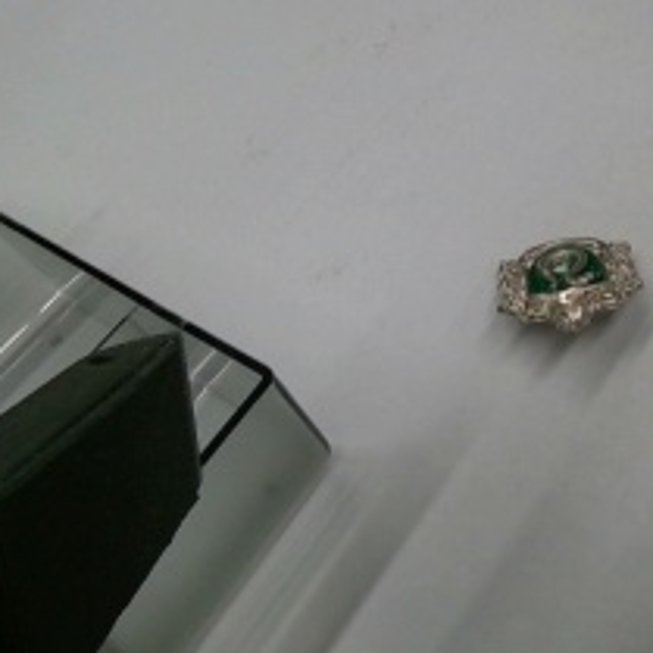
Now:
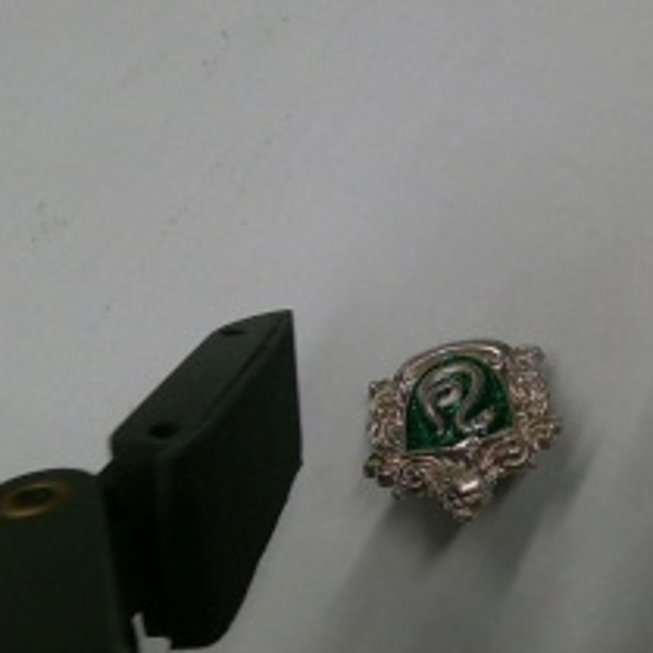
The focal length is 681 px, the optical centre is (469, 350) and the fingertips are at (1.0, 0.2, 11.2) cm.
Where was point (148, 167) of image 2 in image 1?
[331, 116]
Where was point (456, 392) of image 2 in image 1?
[566, 264]
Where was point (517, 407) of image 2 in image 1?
[610, 273]
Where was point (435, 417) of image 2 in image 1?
[550, 277]
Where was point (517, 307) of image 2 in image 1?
[612, 219]
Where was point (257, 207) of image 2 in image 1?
[416, 147]
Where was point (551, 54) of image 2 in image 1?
[647, 49]
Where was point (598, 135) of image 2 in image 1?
out of view
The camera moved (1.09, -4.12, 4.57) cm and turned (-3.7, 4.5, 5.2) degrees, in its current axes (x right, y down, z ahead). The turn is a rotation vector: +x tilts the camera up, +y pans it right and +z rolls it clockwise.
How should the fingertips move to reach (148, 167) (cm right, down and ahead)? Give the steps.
Match in image 1: (331, 116)
Lens distortion: small
With the camera's turn undone = (331, 116) rotated by (3.7, -4.5, -5.2) degrees = (246, 77)
Shift in x = 246 - 148 = 98 px
Pixels from centre = 246 - 469 = -223 px
Depth = (focal length * move right - pixels from centre * move ahead) / shift = (681 * 1.09 - (-223) * 4.57) / 98 = (742.29 - (-1019.11)) / 98 = 1761.4 / 98 = 18.0 cm
Right of the camera = (x - centre x) * depth / focal length = (148 - 469) * 18.0 / 681 = -8.5 cm
Down from the camera = (y - centre y) * depth / focal length = (167 - 350) * 18.0 / 681 = -4.8 cm
From the fingertips = (right, down, depth) - fingertips = (-8.5, -4.8, 18.0) - (1.0, 0.2, 11.2) = (-9.5, -5.0, 6.8) cm
Would the fingertips close on that exact spot? no
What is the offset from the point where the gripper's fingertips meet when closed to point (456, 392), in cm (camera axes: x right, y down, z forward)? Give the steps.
Match in image 1: (566, 264)
Lens distortion: small
With the camera's turn undone = (566, 264) rotated by (3.7, -4.5, -5.2) degrees = (503, 214)
Shift in y = 214 - 392 = -178 px
Pixels from centre = 214 - 350 = -136 px
Depth = (focal length * move down - pixels from centre * move ahead) / shift = (681 * (-4.12) - (-136) * 4.57) / (-178) = (-2805.72 - (-621.52)) / (-178) = -2184.2 / (-178) = 12.3 cm
Right of the camera = (x - centre x) * depth / focal length = (456 - 469) * 12.3 / 681 = -0.2 cm
Down from the camera = (y - centre y) * depth / focal length = (392 - 350) * 12.3 / 681 = 0.8 cm
From the fingertips = (right, down, depth) - fingertips = (-0.2, 0.8, 12.3) - (1.0, 0.2, 11.2) = (-1.2, 0.6, 1.1) cm
Would the fingertips close on that exact spot? maybe
